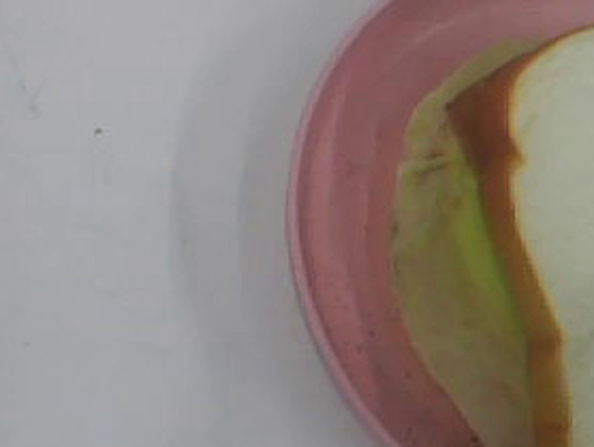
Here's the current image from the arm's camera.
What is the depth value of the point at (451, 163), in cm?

36.4 cm

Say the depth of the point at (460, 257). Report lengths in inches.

14.0 in

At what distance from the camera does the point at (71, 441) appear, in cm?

33.4 cm

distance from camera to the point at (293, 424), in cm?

35.2 cm

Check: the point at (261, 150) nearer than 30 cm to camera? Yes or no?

no

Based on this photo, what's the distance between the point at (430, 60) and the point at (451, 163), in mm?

43 mm

